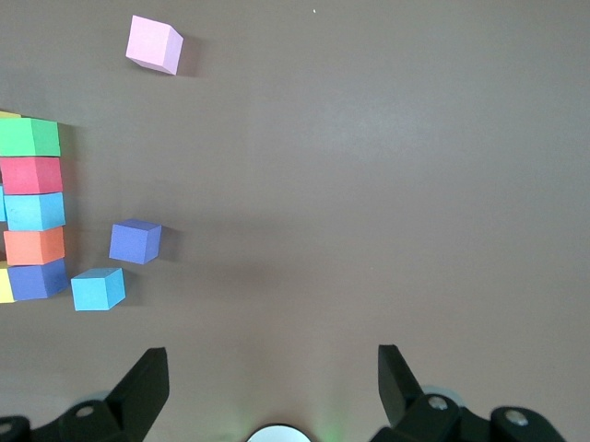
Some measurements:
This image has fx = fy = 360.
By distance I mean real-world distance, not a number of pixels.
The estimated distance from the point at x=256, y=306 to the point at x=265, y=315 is 2.4 centimetres.
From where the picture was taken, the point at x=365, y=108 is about 60.9 centimetres away.
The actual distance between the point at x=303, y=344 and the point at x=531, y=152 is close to 53.6 centimetres.
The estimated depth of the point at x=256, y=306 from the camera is 67.3 centimetres.
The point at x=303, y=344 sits 68.3 centimetres from the camera.
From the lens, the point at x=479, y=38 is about 58.5 centimetres away.
